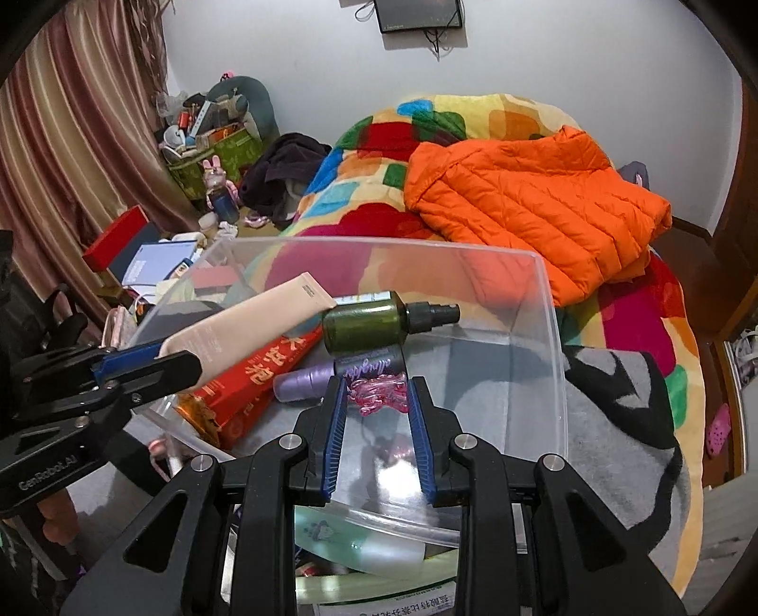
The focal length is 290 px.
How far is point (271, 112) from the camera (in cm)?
135.3
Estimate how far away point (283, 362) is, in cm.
21.2
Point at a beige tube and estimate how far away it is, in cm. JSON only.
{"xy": [227, 336], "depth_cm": 15.0}
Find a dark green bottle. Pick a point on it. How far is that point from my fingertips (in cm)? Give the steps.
Where the fingertips would meet: pixel (375, 395), depth ≈ 12.9 cm
Dark green bottle: pixel (380, 321), depth ≈ 18.8 cm
Ahead = object depth - fingertip depth = 18.8 - 12.9 = 5.9 cm
Right of the fingertips ≈ 0.4 cm
Down from the fingertips ≈ -3.2 cm
Total distance = sqrt(ahead^2 + right^2 + down^2) = sqrt(5.9^2 + 0.4^2 + (-3.2)^2) = 6.7 cm
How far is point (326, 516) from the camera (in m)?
0.115
